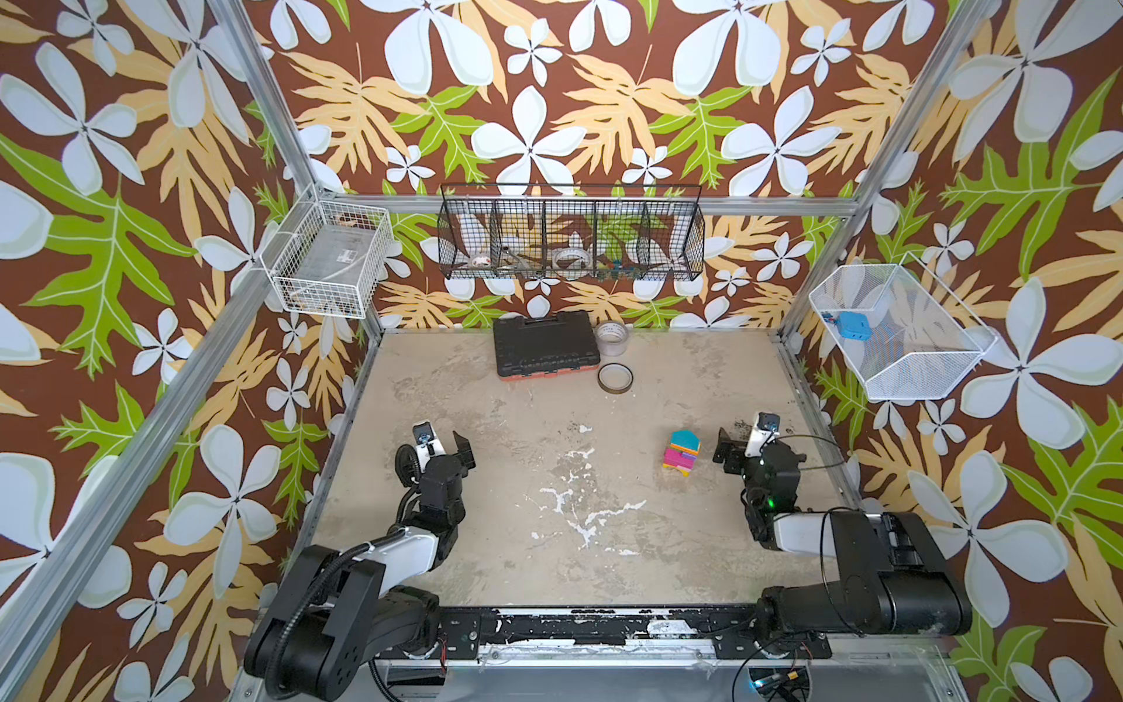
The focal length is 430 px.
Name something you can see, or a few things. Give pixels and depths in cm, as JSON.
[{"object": "magenta wood block", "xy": [671, 457], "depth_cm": 91.7}, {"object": "brown tape roll", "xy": [612, 378], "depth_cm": 111.7}, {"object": "black tool case", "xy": [526, 348], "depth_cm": 113.4}, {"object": "white tape roll in basket", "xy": [568, 257], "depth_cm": 100.7}, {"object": "black wire basket", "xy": [516, 231], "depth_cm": 100.7}, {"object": "blue object in basket", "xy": [852, 325], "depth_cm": 87.5}]
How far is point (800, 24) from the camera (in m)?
0.71
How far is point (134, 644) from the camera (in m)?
0.54
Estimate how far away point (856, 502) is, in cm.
96.3
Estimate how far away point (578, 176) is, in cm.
91.6
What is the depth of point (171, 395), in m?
0.58
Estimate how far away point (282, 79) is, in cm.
77.6
